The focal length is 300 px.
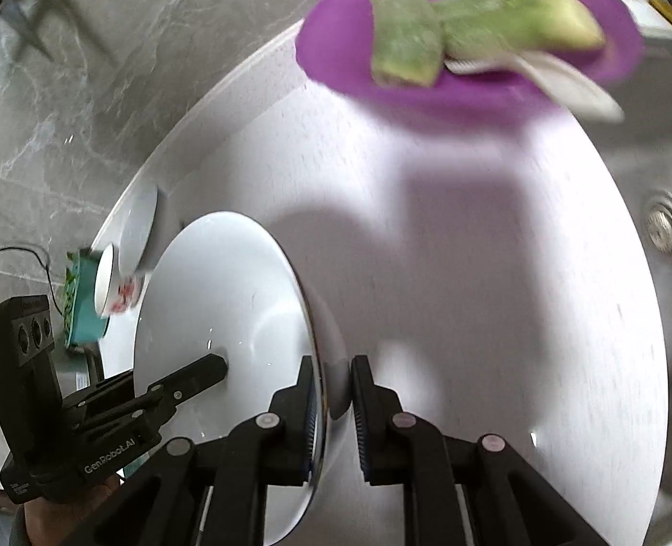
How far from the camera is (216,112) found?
26.7 cm

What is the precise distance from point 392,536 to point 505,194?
21.3 centimetres

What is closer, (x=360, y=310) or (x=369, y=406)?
(x=369, y=406)

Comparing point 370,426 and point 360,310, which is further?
point 360,310

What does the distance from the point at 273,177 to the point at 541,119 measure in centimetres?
21.0

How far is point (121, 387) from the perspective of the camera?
0.559ft

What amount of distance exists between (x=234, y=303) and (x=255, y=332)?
0.022 meters

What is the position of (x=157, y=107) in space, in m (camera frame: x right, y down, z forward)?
(-0.191, -0.182, 0.244)

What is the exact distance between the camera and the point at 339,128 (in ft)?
0.706

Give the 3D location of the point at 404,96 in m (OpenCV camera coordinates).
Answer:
(0.028, -0.073, 0.106)

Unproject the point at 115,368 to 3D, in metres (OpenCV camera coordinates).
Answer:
(-0.388, 0.161, 0.400)

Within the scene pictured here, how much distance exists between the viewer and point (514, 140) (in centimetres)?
13.9

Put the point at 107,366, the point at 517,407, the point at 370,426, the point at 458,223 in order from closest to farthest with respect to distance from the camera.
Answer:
the point at 370,426 < the point at 517,407 < the point at 458,223 < the point at 107,366

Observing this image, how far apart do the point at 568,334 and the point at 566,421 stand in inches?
1.68

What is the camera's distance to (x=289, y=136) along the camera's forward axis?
0.247 meters

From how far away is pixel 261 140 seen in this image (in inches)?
10.55

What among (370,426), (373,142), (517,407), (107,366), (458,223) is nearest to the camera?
(370,426)

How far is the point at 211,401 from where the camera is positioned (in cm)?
17.6

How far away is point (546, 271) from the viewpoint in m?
0.121

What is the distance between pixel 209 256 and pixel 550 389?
18.9cm

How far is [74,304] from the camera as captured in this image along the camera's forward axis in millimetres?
370

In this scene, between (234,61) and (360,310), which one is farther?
(234,61)

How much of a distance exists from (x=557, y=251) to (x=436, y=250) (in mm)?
67
